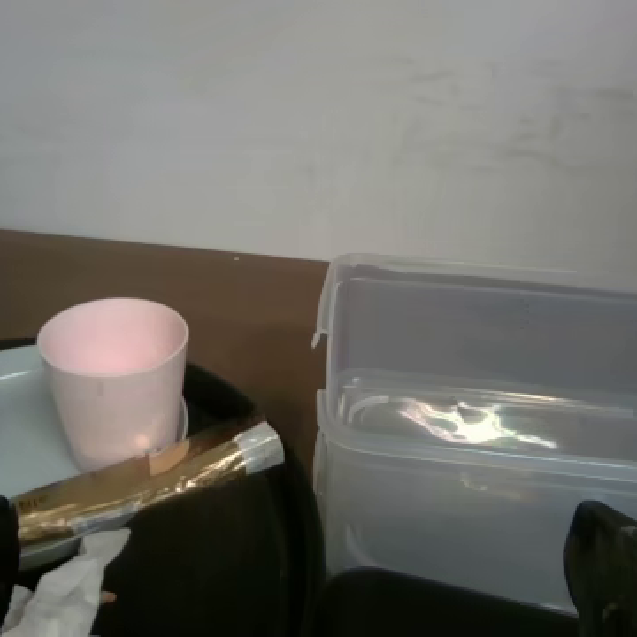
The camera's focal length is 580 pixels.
How far are the tips of the gripper jaws from the pink cup at pixel (x=114, y=342)?
approximately 26.0 cm
